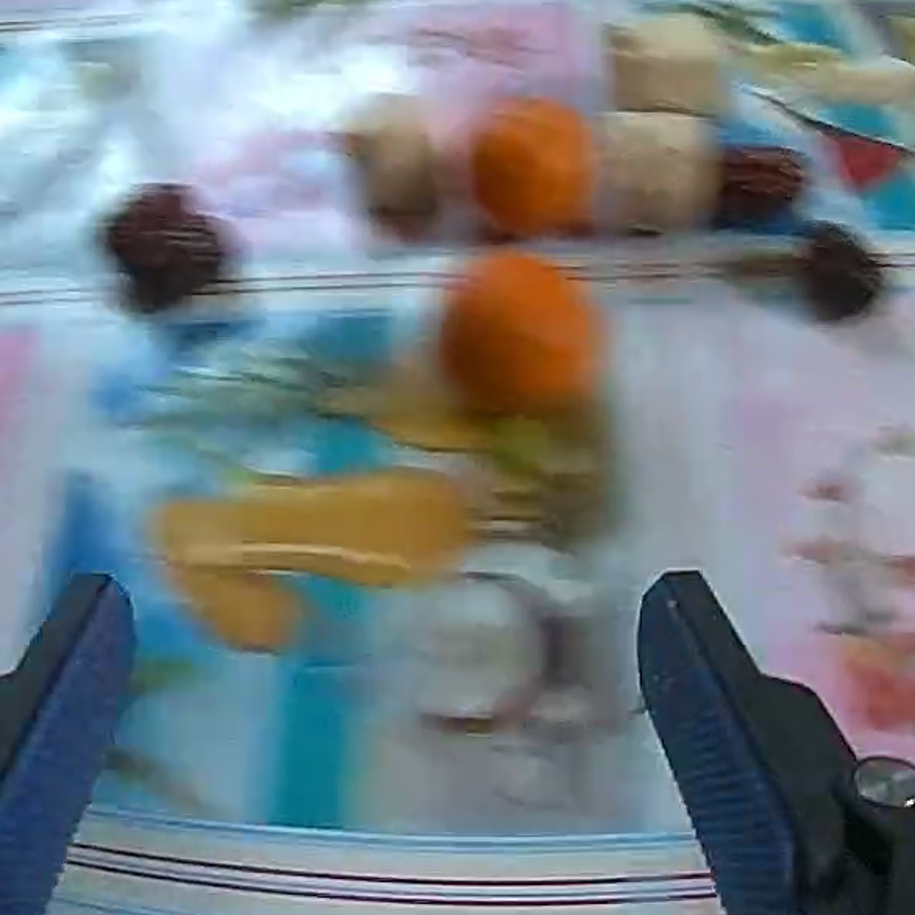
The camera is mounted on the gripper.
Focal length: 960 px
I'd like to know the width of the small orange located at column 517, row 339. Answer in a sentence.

In reality, the small orange located at column 517, row 339 is 3.2 centimeters wide.

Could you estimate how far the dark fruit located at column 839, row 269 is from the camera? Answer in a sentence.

The estimated depth of the dark fruit located at column 839, row 269 from the camera is 19.9 centimeters.

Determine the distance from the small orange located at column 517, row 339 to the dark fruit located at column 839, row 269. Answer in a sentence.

The small orange located at column 517, row 339 and the dark fruit located at column 839, row 269 sit about 8.0 centimeters from each other.

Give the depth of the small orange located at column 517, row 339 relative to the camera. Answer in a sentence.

From the viewpoint of this photo, the small orange located at column 517, row 339 is 18.6 centimeters away.

